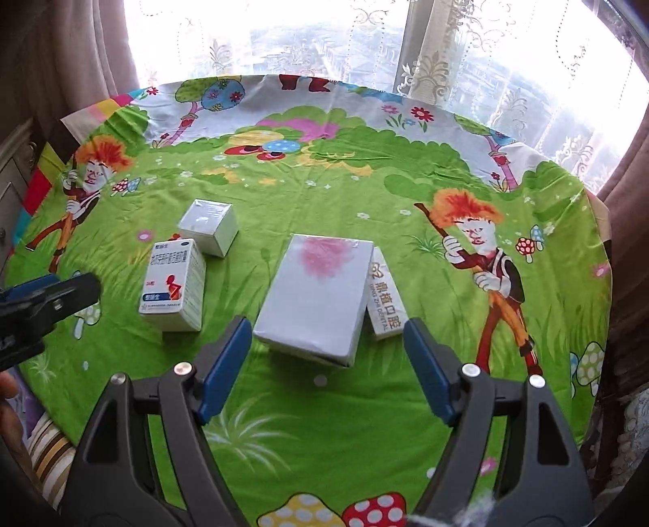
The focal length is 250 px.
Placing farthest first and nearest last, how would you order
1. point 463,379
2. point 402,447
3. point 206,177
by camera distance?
point 206,177
point 402,447
point 463,379

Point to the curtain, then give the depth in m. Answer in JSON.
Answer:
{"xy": [426, 61], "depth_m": 0.334}

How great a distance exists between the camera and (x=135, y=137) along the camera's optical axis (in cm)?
33.4

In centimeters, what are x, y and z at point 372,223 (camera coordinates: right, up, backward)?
(4.8, 3.1, -26.3)

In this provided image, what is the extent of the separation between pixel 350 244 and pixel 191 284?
127 millimetres

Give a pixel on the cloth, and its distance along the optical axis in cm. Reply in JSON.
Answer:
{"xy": [325, 446], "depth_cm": 13.7}

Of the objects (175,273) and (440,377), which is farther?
(175,273)

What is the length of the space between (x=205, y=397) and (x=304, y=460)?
12.2 cm

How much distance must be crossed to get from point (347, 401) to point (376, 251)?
0.429 feet

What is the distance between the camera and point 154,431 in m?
0.12

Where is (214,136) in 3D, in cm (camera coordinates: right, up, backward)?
(-19.4, 19.7, -36.1)

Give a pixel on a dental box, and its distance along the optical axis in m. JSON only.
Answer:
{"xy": [383, 298], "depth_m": 0.194}

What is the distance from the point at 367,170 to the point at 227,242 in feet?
0.67

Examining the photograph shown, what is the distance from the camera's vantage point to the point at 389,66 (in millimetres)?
405

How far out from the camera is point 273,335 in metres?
0.15

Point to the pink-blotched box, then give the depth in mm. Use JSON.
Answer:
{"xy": [314, 292], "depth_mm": 164}

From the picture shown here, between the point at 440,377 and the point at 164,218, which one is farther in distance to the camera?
the point at 164,218

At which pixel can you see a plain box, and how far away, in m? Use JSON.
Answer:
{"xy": [209, 225], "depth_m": 0.200}

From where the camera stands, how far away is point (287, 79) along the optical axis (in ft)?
1.31

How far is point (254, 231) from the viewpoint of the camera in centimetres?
24.5

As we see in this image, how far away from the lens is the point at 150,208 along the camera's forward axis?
10.03 inches

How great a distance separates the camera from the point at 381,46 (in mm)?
370
